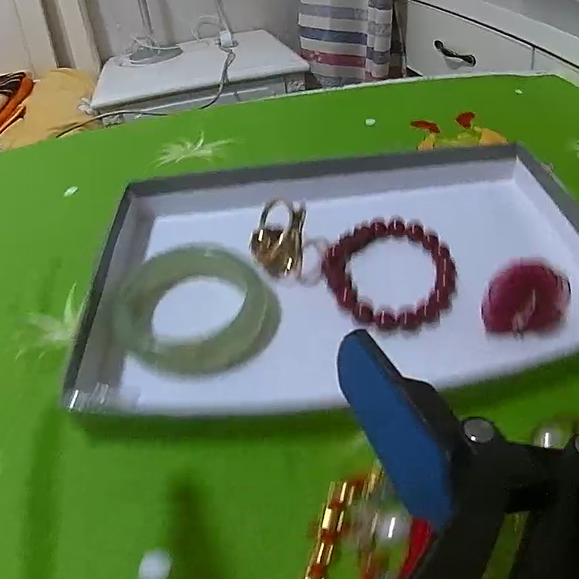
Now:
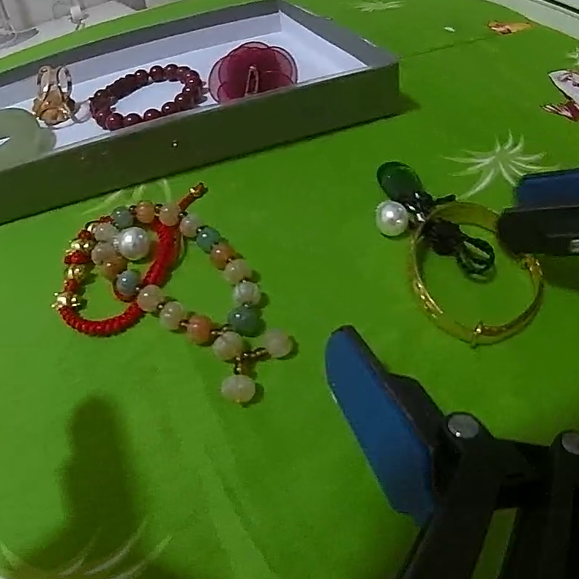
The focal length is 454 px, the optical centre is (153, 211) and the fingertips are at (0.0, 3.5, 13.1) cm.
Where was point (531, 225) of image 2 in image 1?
out of view
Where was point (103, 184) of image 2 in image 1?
[359, 431]
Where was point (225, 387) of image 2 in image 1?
out of view
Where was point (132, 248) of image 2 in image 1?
[391, 539]
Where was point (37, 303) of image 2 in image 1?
out of view
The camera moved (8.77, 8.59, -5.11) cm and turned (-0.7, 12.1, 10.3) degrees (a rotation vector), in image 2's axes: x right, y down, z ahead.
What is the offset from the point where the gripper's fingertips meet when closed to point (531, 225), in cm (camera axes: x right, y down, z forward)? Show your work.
Same point in image 1: out of view, so can't triangulate
Depth: about 11.9 cm
Right of the camera: about 13.4 cm
Down from the camera: about 0.5 cm
Offset = (right, down, depth) - fingertips = (13.4, 0.5, 11.9) - (0.0, 3.5, 13.1) = (13.4, -3.0, -1.2) cm
Between the fingers? no
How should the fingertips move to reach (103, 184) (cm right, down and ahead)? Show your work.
Same point in image 1: (359, 431)
Lens distortion: too large to triangulate
Depth: about 22.5 cm
Right of the camera = (x - centre x) * depth / focal length = (103 - 153) * 22.5 / 454 = -2.5 cm
Down from the camera = (y - centre y) * depth / focal length = (184 - 211) * 22.5 / 454 = -1.3 cm
Offset = (right, down, depth) - fingertips = (-2.5, -1.3, 22.5) - (0.0, 3.5, 13.1) = (-2.5, -4.8, 9.4) cm
Between the fingers? no
